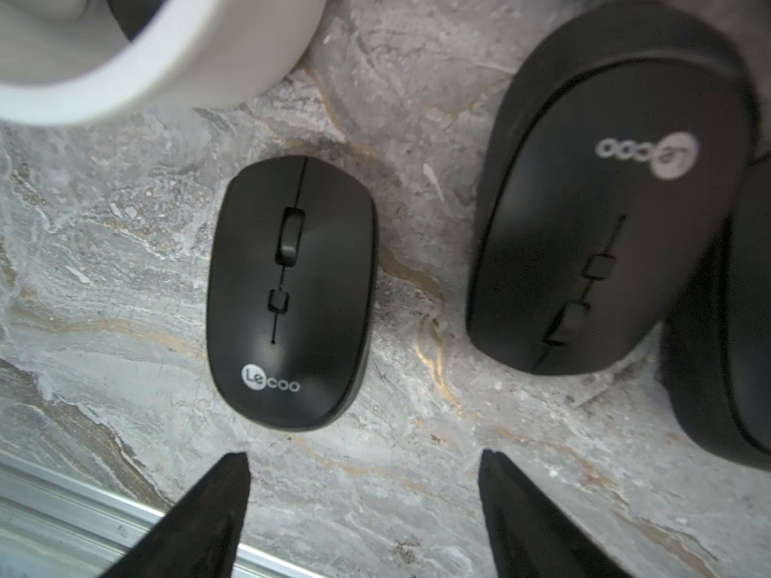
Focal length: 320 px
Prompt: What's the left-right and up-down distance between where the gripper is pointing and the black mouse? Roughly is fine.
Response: 3cm left, 4cm up

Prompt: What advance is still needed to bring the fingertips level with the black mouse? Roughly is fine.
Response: 3cm

